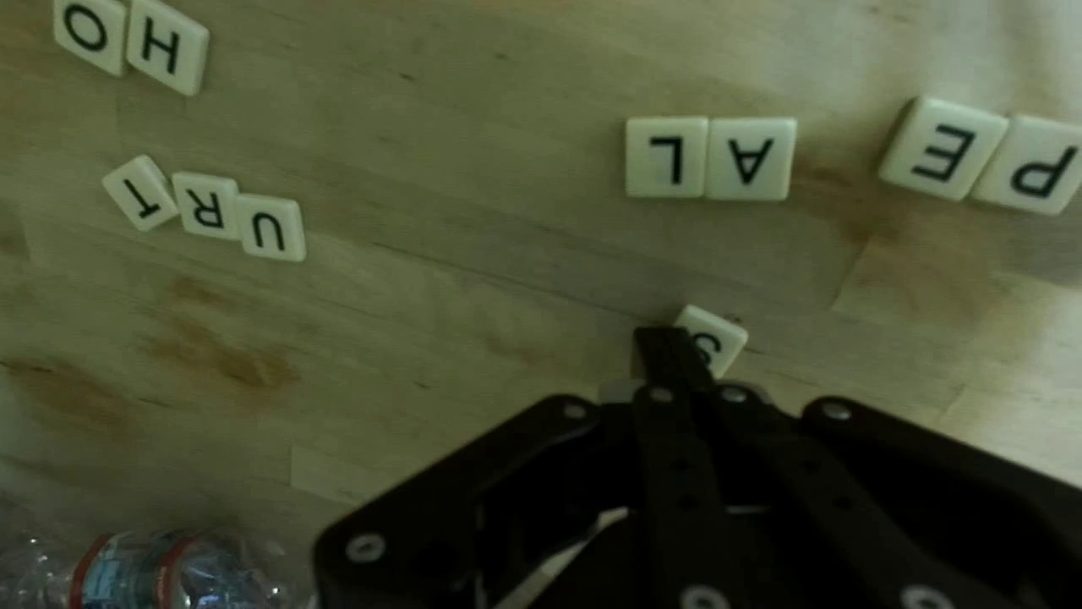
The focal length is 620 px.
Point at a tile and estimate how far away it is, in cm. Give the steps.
Position in the image: (948, 136)
Edge pixels: (896, 135), (987, 161)
Size in the image = √((987 - 896)² + (161 - 135)²) = 95 px
True size ≈ 2.0 cm
Depth = focal length × true size / size in the image = 620 × 2.0 / 95 = 13.1 cm
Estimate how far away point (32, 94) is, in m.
0.178
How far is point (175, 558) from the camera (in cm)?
22.9
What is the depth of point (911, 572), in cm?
7.3
